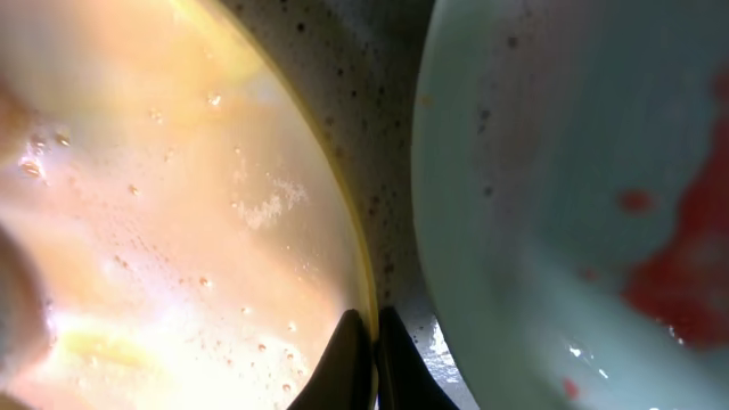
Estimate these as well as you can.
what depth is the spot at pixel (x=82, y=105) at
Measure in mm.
99 millimeters.

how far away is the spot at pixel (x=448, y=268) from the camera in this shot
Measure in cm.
9.4 centimeters.

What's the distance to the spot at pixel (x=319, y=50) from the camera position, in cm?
8.5 centimeters.

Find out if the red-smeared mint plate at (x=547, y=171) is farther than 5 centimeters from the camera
Yes.

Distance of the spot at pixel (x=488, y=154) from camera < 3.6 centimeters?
No.

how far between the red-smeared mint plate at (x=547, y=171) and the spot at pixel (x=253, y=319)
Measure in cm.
8.9 centimeters.

